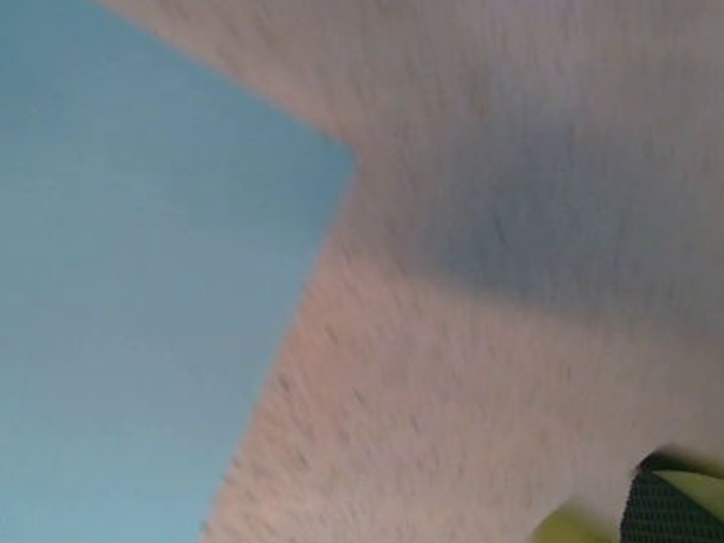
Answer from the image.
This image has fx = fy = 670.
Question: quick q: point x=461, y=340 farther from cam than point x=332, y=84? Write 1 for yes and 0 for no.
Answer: 1

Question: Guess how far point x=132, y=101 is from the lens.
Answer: 18.7 cm.

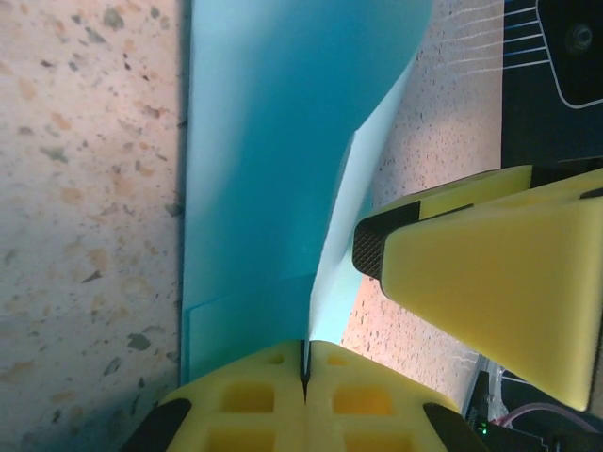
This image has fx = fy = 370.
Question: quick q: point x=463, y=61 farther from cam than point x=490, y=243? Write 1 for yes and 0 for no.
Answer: 1

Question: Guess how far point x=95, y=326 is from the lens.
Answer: 6.3 cm.

